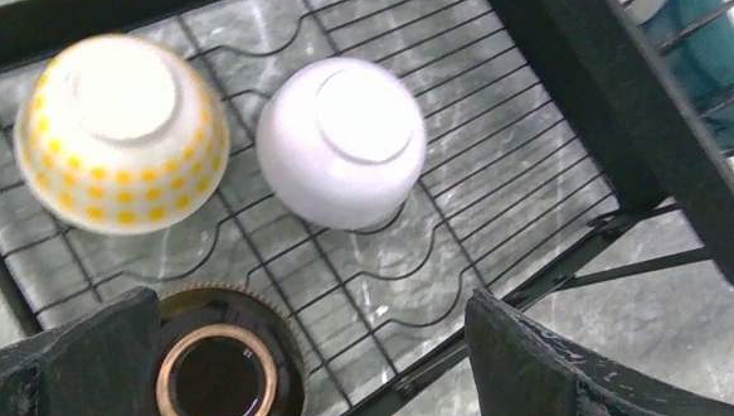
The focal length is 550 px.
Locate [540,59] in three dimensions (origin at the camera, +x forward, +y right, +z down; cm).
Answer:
(45.8, 14.1, -12.0)

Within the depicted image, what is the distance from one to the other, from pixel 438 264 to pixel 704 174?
0.817 feet

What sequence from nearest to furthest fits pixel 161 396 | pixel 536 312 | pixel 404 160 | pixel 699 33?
pixel 699 33, pixel 161 396, pixel 404 160, pixel 536 312

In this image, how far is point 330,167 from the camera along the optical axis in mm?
307

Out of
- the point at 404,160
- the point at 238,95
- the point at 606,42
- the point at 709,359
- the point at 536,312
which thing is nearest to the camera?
the point at 606,42

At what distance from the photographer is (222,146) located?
328 millimetres

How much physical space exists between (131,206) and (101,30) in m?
0.117

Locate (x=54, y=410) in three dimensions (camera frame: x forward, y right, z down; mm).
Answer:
(89, -54, 35)

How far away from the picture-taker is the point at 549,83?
1.499 ft

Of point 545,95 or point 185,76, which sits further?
point 545,95

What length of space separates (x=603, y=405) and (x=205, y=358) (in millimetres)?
202

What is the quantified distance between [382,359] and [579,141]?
262 mm

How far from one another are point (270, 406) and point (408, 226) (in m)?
0.185

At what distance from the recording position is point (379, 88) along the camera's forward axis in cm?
33.2

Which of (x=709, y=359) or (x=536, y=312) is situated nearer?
(x=536, y=312)

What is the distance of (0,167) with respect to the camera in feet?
1.026

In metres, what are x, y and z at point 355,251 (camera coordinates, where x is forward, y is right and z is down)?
(0.378, -0.008, 0.030)

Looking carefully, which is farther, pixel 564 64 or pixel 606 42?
pixel 564 64

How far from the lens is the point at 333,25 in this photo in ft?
1.399

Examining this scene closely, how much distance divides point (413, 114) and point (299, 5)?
14.9cm

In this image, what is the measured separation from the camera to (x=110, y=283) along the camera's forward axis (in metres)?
0.316

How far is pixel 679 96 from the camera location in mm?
157

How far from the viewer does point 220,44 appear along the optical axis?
0.386 meters
